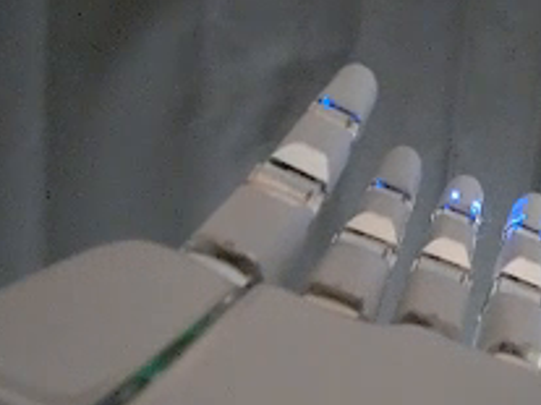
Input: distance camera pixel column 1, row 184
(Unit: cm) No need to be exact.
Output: approx. 48 cm
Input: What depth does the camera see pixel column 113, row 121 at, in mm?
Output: approx. 465 mm
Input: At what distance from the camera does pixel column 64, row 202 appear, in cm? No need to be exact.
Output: approx. 48 cm
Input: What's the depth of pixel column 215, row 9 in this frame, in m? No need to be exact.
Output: approx. 0.44 m
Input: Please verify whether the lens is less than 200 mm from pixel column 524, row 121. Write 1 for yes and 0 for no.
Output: 0
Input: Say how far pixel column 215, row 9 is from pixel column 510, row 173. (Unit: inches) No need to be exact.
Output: approx. 10 in
